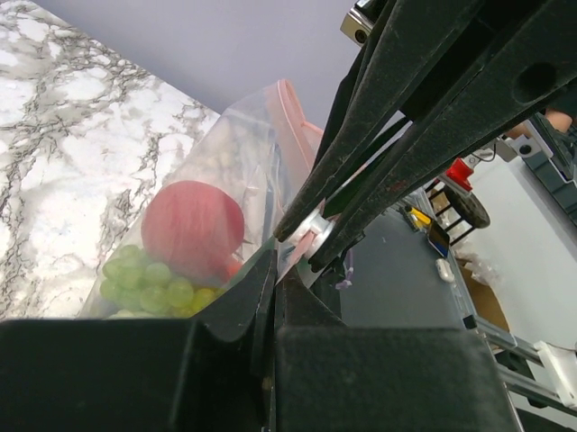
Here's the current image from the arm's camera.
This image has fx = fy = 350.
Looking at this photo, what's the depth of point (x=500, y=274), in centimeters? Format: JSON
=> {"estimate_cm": 238.0}
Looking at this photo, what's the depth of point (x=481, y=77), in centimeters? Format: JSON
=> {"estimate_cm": 8.6}
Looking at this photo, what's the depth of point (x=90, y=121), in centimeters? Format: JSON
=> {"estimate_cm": 49.6}
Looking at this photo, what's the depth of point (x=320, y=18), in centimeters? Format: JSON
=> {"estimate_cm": 61.7}
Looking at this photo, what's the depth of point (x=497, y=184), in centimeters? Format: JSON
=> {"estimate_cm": 262.6}
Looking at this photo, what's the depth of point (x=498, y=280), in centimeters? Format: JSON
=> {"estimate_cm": 237.9}
